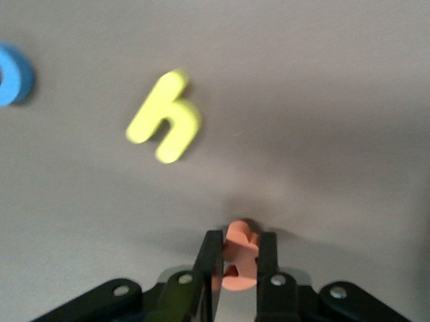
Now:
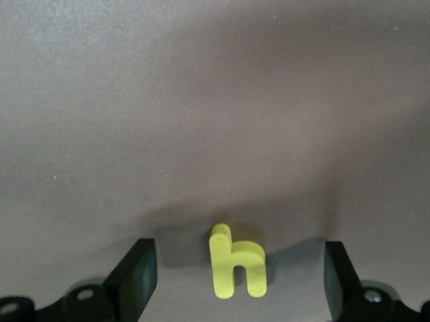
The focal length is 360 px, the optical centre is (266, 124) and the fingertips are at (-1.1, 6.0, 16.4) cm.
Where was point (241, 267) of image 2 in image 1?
[168, 125]
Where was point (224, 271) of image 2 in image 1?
[153, 114]
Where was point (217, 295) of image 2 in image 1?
[126, 132]
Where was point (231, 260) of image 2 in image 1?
[166, 109]
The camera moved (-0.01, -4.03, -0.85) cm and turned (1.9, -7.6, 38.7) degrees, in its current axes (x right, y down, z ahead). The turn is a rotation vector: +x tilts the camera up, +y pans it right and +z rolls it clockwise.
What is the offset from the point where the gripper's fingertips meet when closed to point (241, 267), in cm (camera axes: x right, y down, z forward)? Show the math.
Match in image 1: (168, 125)
Lens distortion: small
Without the rotation = (168, 125) rotated by (-1.9, 7.6, -38.7) degrees = (239, 180)
Parallax in y = 180 - 267 = -87 px
Pixels from centre = 180 - 124 = 56 px
Depth = (focal length * move down - pixels from centre * move ahead) / parallax = (360 * (-4.03) - 56 * (-0.85)) / (-87) = (-1450.8 - (-47.6)) / (-87) = -1403.2 / (-87) = 16.1 cm
Right of the camera = (x - centre x) * depth / focal length = (241 - 266) * 16.1 / 360 = -1.1 cm
Down from the camera = (y - centre y) * depth / focal length = (267 - 124) * 16.1 / 360 = 6.4 cm
Offset = (right, down, depth) - fingertips = (-1.1, 6.4, 16.1) - (-1.1, 6.0, 16.4) = (0.0, 0.4, -0.3) cm
Between the fingers? yes
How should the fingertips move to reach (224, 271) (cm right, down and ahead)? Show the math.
Match in image 1: (153, 114)
Lens distortion: small
Without the rotation = (153, 114) rotated by (-1.9, 7.6, -38.7) degrees = (222, 181)
Parallax in y = 181 - 271 = -90 px
Pixels from centre = 181 - 124 = 57 px
Depth = (focal length * move down - pixels from centre * move ahead) / parallax = (360 * (-4.03) - 57 * (-0.85)) / (-90) = (-1450.8 - (-48.45)) / (-90) = -1402.35 / (-90) = 15.6 cm
Right of the camera = (x - centre x) * depth / focal length = (224 - 266) * 15.6 / 360 = -1.8 cm
Down from the camera = (y - centre y) * depth / focal length = (271 - 124) * 15.6 / 360 = 6.4 cm
Offset = (right, down, depth) - fingertips = (-1.8, 6.4, 15.6) - (-1.1, 6.0, 16.4) = (-0.7, 0.4, -0.8) cm
Between the fingers? yes
